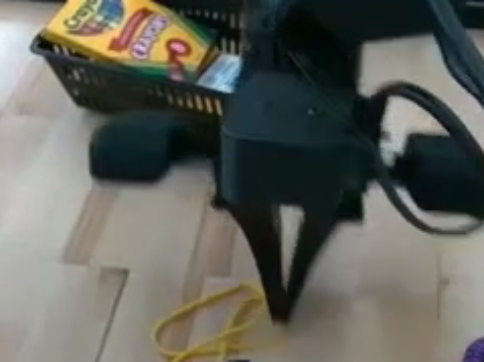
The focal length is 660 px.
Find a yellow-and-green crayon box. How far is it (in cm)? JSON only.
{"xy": [128, 37], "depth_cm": 43.5}
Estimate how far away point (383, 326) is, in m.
0.354
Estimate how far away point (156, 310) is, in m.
0.358
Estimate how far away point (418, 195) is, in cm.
30.0
